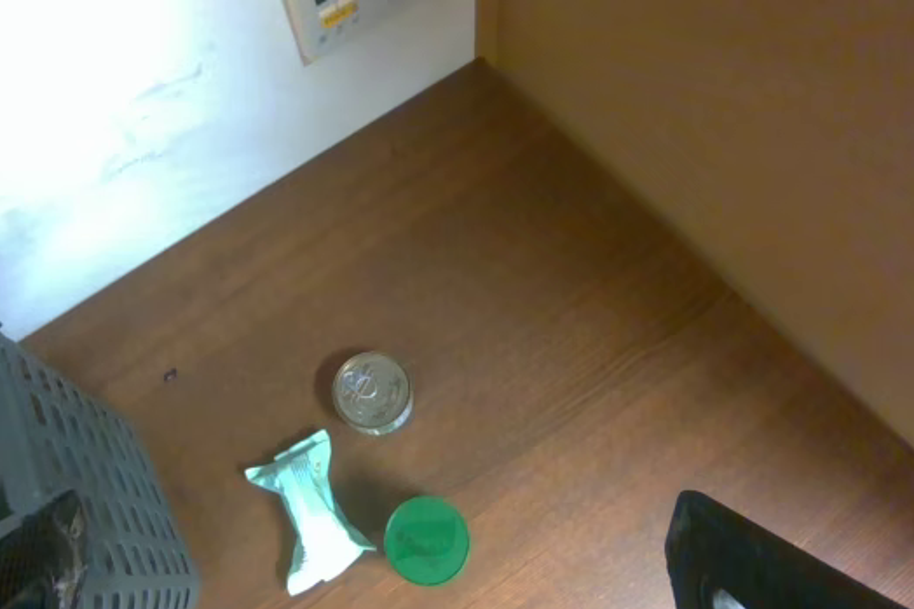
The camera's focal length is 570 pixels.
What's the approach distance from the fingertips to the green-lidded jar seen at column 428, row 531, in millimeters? roughly 255 millimeters
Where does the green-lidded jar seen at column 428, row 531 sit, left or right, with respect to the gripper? right
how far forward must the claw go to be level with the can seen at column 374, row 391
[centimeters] roughly 38.6 centimeters
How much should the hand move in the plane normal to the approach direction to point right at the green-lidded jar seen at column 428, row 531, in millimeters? 34 millimeters right; 263 millimeters down
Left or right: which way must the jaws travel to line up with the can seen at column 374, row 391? left
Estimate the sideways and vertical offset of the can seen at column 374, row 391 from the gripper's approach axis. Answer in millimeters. 10 millimeters left; 221 millimeters down
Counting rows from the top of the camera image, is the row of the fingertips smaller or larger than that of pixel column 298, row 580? smaller
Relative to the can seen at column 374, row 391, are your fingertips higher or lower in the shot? lower
